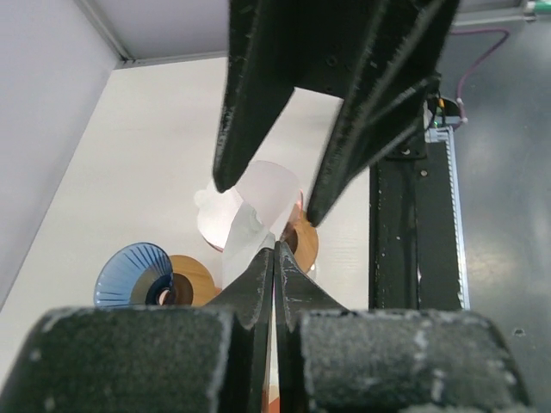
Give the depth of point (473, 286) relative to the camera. 49.0 cm
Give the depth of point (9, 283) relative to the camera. 69.1 cm
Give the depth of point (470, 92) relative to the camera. 64.1 cm
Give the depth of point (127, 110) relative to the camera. 84.7 cm
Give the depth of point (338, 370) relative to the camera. 3.1 cm
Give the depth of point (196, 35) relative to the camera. 90.1 cm
